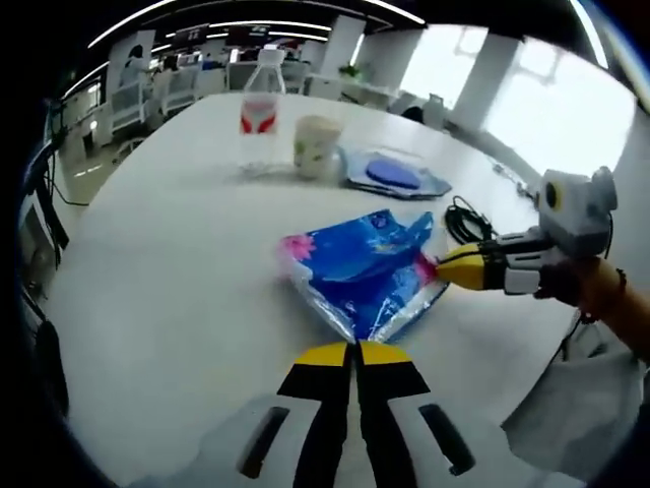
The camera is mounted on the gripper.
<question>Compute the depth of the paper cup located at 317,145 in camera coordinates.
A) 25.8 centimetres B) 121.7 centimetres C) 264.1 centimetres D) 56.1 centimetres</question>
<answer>A)</answer>
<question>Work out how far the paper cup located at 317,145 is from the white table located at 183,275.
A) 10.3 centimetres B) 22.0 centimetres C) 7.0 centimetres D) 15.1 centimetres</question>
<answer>B)</answer>
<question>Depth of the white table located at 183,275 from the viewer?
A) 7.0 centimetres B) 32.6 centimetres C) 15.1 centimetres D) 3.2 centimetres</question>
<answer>C)</answer>
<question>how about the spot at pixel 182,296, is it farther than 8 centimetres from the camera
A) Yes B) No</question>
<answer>A)</answer>
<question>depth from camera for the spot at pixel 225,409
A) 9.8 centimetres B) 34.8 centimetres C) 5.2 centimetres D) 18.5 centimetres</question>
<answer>A)</answer>
